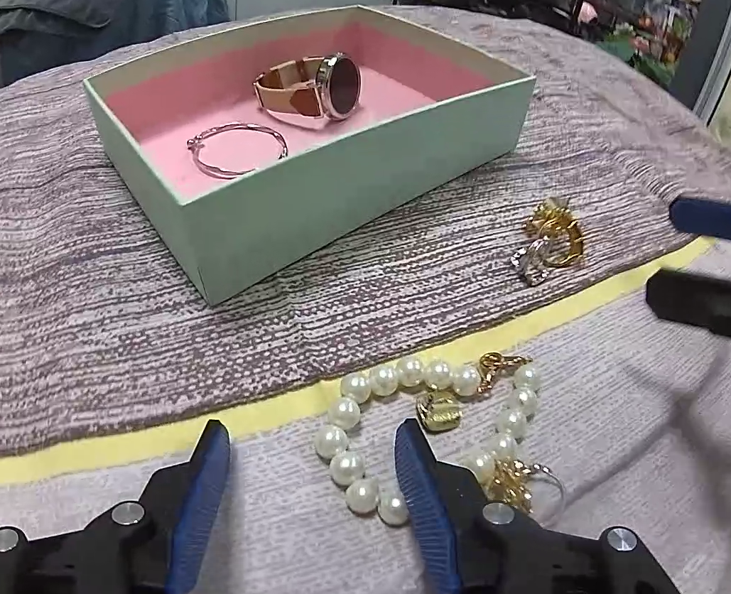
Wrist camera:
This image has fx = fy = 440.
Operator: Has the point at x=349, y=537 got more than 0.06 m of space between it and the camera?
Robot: Yes
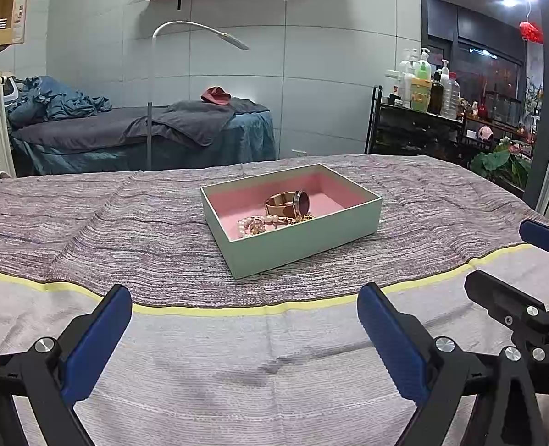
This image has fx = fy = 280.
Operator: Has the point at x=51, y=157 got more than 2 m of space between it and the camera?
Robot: No
